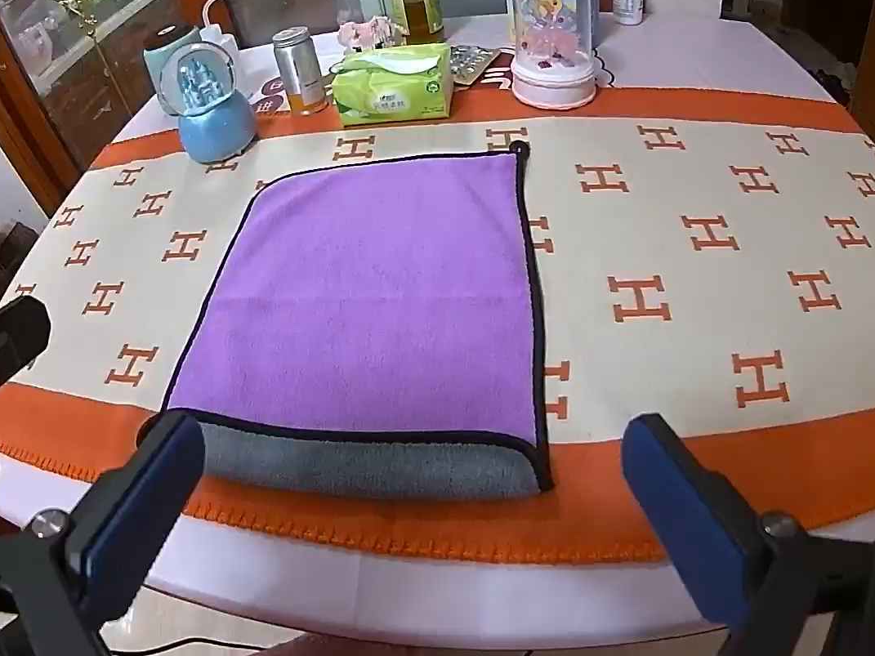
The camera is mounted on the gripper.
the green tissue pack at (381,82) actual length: 14.2 centimetres
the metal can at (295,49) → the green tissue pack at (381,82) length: 13.3 centimetres
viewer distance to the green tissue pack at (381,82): 54.5 centimetres
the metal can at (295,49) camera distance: 57.7 centimetres
